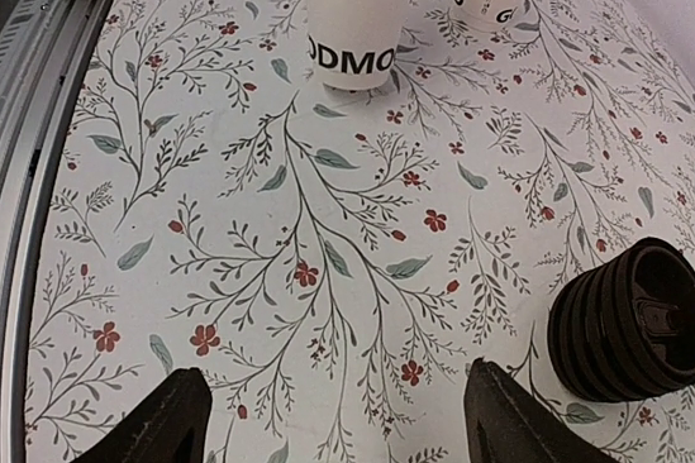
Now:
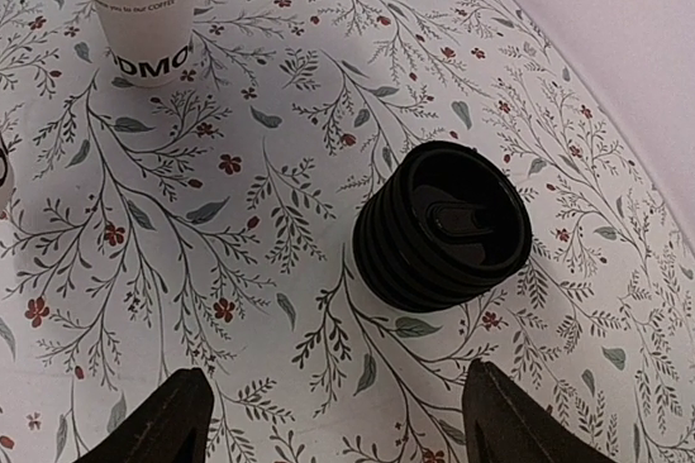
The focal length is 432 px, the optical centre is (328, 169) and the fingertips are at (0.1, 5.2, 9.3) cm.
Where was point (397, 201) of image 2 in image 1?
[620, 291]
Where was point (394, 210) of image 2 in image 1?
[614, 299]
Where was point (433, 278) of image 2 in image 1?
[634, 376]
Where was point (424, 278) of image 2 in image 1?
[625, 375]
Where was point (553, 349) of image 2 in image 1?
[689, 452]
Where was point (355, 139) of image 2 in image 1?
[553, 214]
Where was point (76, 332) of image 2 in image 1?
[247, 369]
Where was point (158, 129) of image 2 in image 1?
[363, 170]
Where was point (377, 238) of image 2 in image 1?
[586, 323]
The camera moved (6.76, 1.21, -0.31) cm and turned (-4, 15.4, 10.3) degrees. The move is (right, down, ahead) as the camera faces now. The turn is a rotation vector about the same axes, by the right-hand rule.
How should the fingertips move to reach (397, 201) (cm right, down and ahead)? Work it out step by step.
Same point in image 1: (620, 291)
Lens distortion: too large to triangulate
Depth by eye ~ 21.6 cm
Right of the camera = (x - centre x) * depth / focal length = (397 - 328) * 21.6 / 432 = 3.5 cm
Down from the camera = (y - centre y) * depth / focal length = (201 - 169) * 21.6 / 432 = 1.6 cm
From the fingertips = (right, down, depth) - fingertips = (3.5, 1.6, 21.6) - (0.1, 5.2, 9.3) = (3.4, -3.6, 12.3) cm
If I closed now, would that point be between the fingertips? no
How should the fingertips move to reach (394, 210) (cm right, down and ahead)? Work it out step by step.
Same point in image 1: (614, 299)
Lens distortion: too large to triangulate
Depth by eye ~ 21.7 cm
Right of the camera = (x - centre x) * depth / focal length = (394 - 328) * 21.7 / 432 = 3.3 cm
Down from the camera = (y - centre y) * depth / focal length = (210 - 169) * 21.7 / 432 = 2.1 cm
From the fingertips = (right, down, depth) - fingertips = (3.3, 2.1, 21.7) - (0.1, 5.2, 9.3) = (3.2, -3.1, 12.4) cm
If I closed now, would that point be between the fingertips? no
